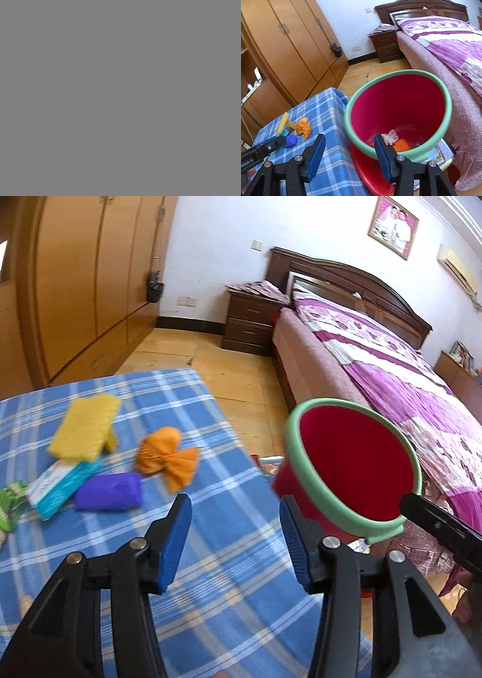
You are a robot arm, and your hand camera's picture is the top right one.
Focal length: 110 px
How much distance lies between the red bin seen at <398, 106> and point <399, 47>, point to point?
It comes to 1568 mm.
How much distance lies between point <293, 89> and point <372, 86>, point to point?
It comes to 855 mm.
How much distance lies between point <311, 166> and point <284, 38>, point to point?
It comes to 1228 mm.
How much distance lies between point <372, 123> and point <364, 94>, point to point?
It comes to 112 mm.
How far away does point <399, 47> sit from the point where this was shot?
About 1604 mm.
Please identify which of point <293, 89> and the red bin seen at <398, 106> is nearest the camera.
The red bin seen at <398, 106> is the nearer one.
